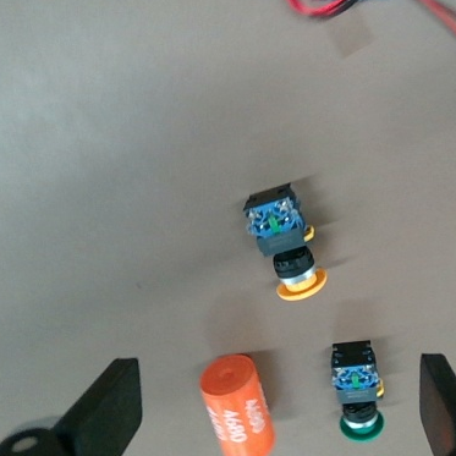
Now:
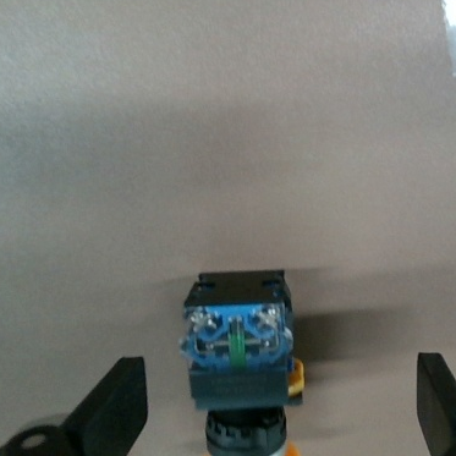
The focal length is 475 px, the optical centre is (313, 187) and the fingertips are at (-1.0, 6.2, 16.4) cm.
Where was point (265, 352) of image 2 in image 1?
[287, 222]
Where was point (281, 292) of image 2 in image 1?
[287, 193]
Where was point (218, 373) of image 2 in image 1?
[268, 237]
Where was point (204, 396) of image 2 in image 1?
[266, 250]
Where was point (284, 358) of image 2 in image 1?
[296, 223]
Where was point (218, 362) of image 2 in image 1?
[267, 232]
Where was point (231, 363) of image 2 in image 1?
[273, 231]
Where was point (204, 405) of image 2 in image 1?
[268, 254]
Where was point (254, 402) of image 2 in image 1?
[290, 247]
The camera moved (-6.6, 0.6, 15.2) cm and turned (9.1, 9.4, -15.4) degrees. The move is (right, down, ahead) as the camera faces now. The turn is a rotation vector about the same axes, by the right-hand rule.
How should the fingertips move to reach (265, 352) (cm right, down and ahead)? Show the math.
In image 1: (287, 222)
Lens distortion: small
Corrected for the turn = (287, 222) rotated by (-9.1, -9.4, 15.4) degrees = (187, 281)
Shift in x = 187 - 265 = -78 px
Pixels from centre = 187 - 313 = -126 px
Depth = (focal length * move right - pixels from centre * move ahead) / shift = (475 * (-6.6) - (-126) * 15.2) / (-78) = (-3135 - (-1915.2)) / (-78) = -1219.8 / (-78) = 15.6 cm
Right of the camera = (x - centre x) * depth / focal length = (265 - 313) * 15.6 / 475 = -1.6 cm
Down from the camera = (y - centre y) * depth / focal length = (352 - 187) * 15.6 / 475 = 5.4 cm
Offset = (right, down, depth) - fingertips = (-1.6, 5.4, 15.6) - (-1.0, 6.2, 16.4) = (-0.6, -0.8, -0.8) cm
Between the fingers? yes
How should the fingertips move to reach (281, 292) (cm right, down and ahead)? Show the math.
In image 1: (287, 193)
Lens distortion: small
Corrected for the turn = (287, 193) rotated by (-9.1, -9.4, 15.4) degrees = (196, 251)
Shift in x = 196 - 281 = -85 px
Pixels from centre = 196 - 313 = -117 px
Depth = (focal length * move right - pixels from centre * move ahead) / shift = (475 * (-6.6) - (-117) * 15.2) / (-85) = (-3135 - (-1778.4)) / (-85) = -1356.6 / (-85) = 16.0 cm
Right of the camera = (x - centre x) * depth / focal length = (281 - 313) * 16.0 / 475 = -1.1 cm
Down from the camera = (y - centre y) * depth / focal length = (292 - 187) * 16.0 / 475 = 3.5 cm
Offset = (right, down, depth) - fingertips = (-1.1, 3.5, 16.0) - (-1.0, 6.2, 16.4) = (-0.1, -2.7, -0.4) cm
Between the fingers? no
